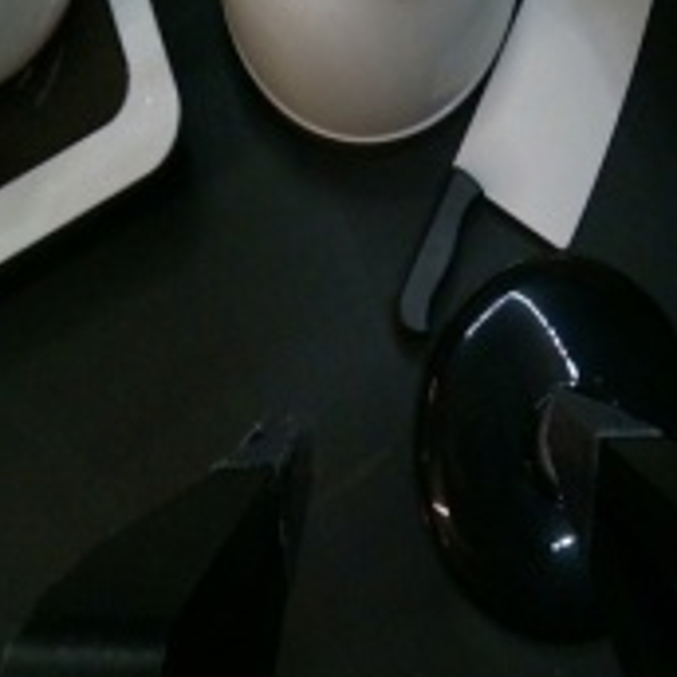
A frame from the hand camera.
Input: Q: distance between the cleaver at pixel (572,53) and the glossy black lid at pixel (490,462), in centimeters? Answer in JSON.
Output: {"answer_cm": 12.1}
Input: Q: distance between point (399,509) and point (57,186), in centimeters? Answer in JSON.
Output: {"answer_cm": 13.7}
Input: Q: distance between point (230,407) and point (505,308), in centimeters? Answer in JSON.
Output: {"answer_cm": 10.2}
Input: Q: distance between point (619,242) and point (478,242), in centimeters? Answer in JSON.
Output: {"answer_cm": 5.4}
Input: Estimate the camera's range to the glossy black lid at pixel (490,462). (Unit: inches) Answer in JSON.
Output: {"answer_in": 8.5}
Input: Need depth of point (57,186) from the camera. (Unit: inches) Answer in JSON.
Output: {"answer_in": 8.0}
